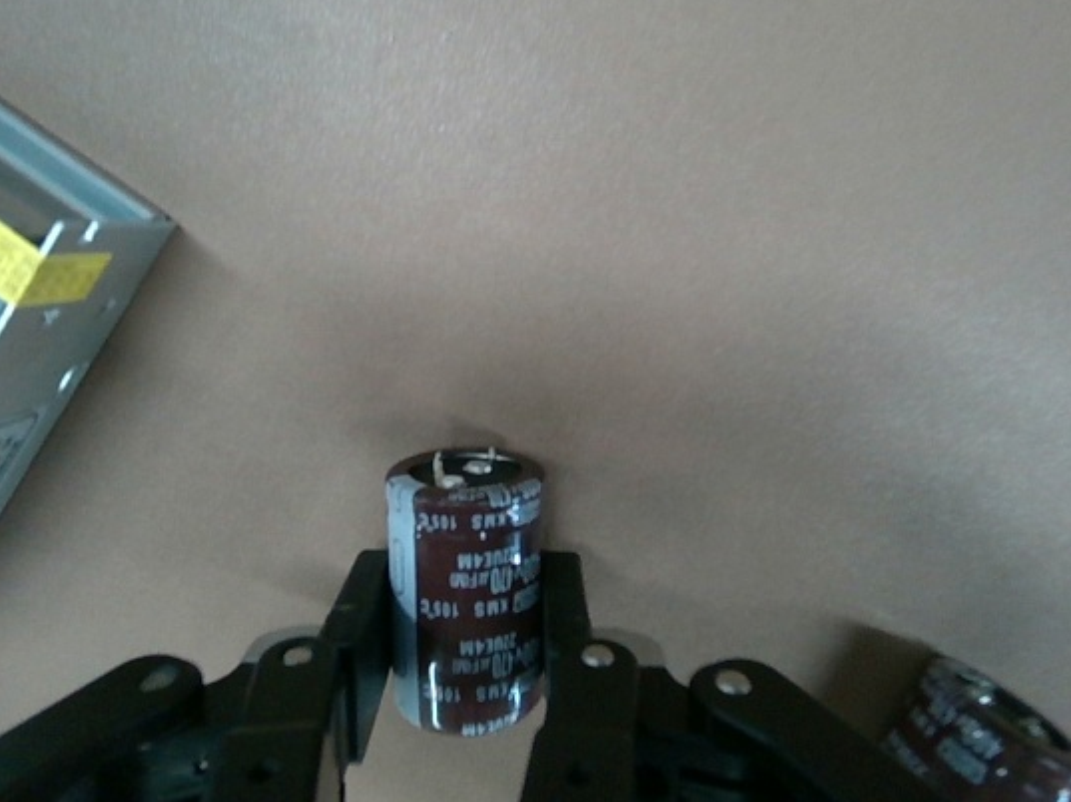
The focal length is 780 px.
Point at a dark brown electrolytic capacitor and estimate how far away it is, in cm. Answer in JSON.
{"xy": [463, 533], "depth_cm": 13.3}
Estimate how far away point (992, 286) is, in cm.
15.3
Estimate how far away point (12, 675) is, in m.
0.175
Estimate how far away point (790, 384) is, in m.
0.158
